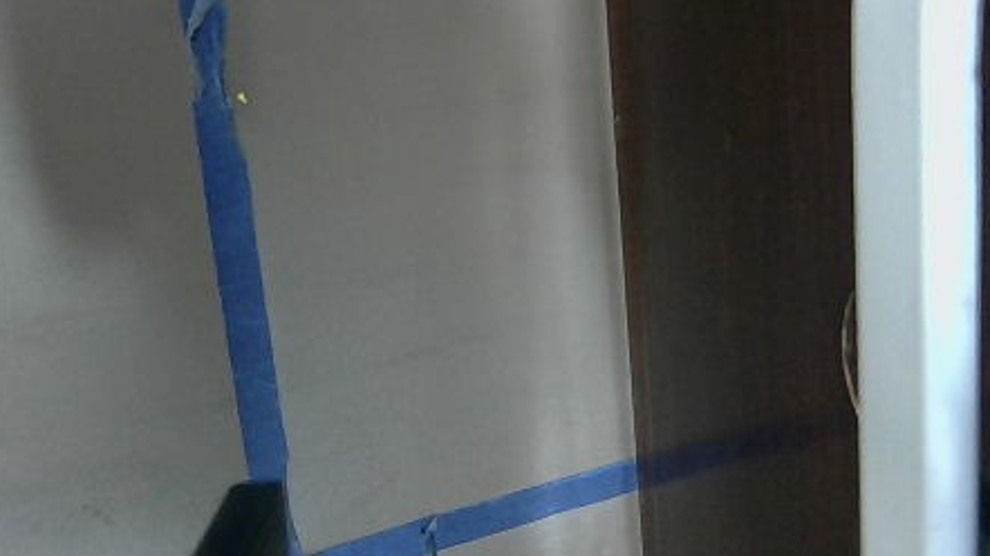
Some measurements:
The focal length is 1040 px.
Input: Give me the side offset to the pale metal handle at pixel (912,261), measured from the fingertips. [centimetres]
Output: right 3.6 centimeters
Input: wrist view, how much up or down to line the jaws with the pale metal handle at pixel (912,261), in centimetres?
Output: up 4.5 centimeters
